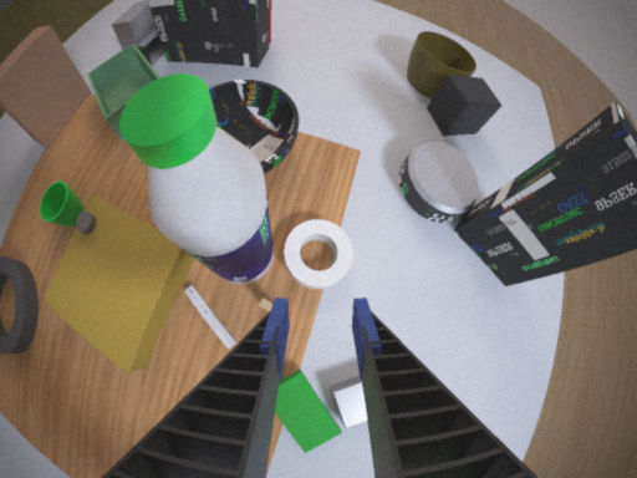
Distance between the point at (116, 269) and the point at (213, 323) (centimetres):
10
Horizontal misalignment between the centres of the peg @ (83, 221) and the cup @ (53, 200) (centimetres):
6
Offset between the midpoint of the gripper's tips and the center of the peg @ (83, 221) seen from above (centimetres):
22
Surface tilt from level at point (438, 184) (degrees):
0
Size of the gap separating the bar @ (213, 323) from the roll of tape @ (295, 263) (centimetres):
7
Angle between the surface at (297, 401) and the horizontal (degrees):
0
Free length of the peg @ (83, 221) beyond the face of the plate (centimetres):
1
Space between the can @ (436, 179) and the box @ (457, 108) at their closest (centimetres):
4
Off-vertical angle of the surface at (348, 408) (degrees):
90
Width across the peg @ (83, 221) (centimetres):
2
